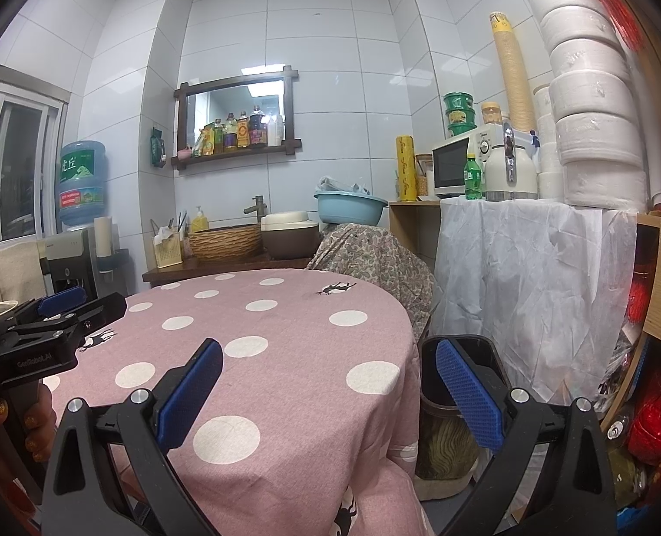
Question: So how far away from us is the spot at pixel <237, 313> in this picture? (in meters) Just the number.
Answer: 0.531

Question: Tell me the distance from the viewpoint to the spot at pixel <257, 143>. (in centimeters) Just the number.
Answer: 127.8

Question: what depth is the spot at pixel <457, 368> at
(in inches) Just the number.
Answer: 3.7

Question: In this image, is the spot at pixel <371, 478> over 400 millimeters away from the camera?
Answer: no

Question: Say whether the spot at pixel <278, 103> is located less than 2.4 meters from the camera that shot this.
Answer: yes

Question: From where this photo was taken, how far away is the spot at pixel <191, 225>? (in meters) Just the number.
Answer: 1.355

